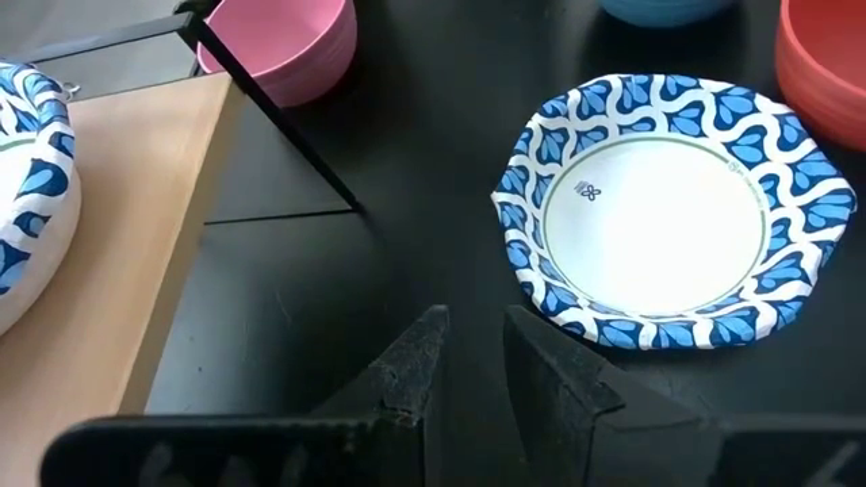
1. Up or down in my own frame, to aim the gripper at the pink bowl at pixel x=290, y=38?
Move up.
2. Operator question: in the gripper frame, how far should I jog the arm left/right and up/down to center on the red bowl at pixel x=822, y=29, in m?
Move 0.233 m right and 0.092 m up.
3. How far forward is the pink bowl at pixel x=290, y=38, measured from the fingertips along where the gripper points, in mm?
Estimated 388 mm.
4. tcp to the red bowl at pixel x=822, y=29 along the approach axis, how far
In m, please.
Looks like 0.211 m.
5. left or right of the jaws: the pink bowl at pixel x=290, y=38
For the pink bowl at pixel x=290, y=38, it's left.
